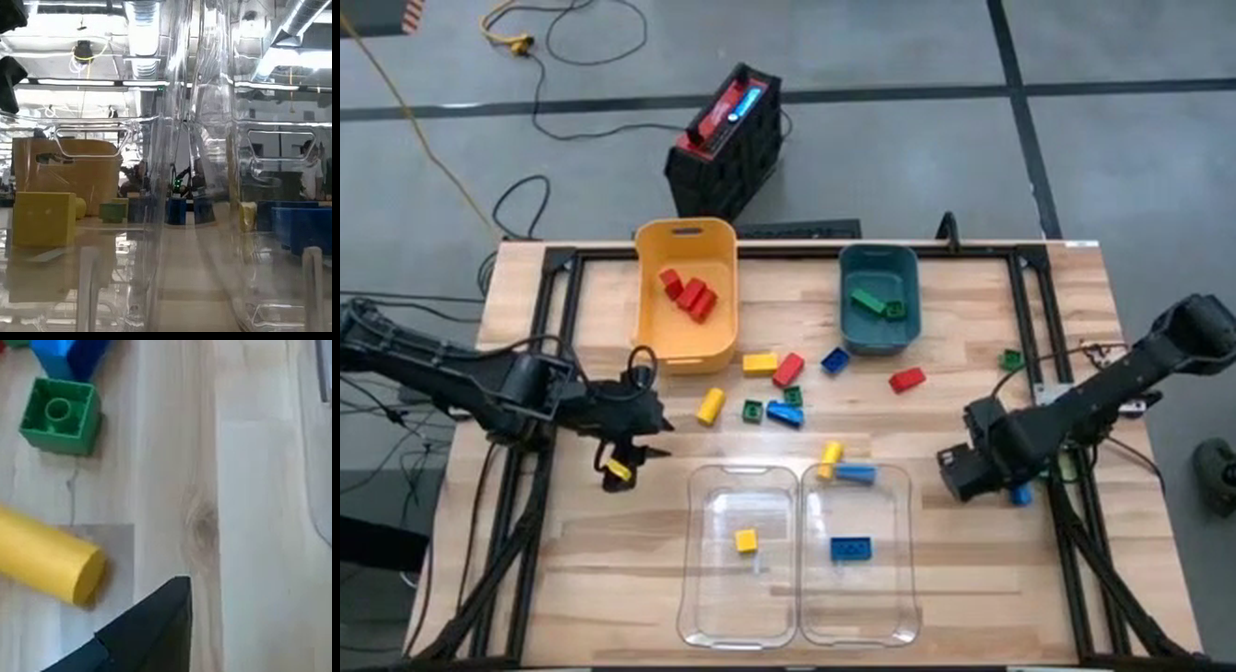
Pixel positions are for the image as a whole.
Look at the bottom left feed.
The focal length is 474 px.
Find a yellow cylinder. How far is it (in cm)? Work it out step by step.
Position in the image: (29, 551)
Opposite edges: (18, 584), (43, 524)
Size in pixels = √((43 − 18)² + (584 − 524)²) = 65 px
Actual size ≈ 3.0 cm
Depth = focal length × actual size ÷ size in pixels = 474 × 3.0 ÷ 65 = 21.9 cm
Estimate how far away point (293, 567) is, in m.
0.25
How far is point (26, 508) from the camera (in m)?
0.25
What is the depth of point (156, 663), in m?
0.08
